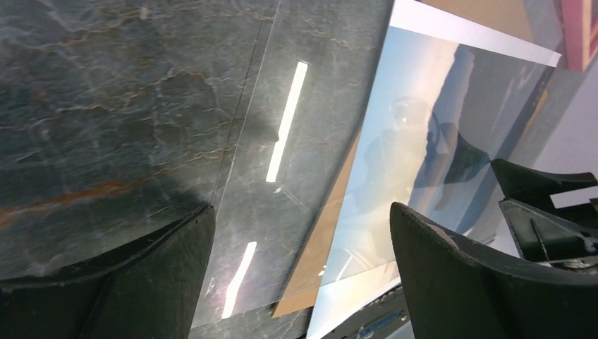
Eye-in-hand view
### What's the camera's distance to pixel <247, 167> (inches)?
6.0 in

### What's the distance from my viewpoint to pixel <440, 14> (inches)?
7.6 in

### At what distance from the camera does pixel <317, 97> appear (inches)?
6.4 in

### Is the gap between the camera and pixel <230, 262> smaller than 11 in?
yes

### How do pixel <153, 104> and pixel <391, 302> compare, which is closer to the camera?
pixel <153, 104>

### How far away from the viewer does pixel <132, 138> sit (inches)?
4.4 in

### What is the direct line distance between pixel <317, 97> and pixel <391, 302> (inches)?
14.1 in

